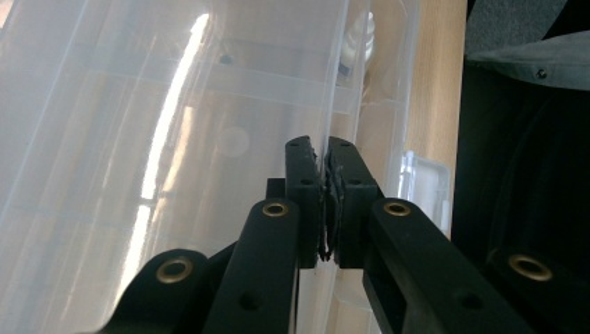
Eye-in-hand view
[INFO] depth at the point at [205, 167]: 21.0 cm
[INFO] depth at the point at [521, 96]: 34.5 cm
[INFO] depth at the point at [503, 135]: 32.3 cm
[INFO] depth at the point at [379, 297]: 7.3 cm
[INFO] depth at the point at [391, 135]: 18.9 cm
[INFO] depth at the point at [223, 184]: 20.9 cm
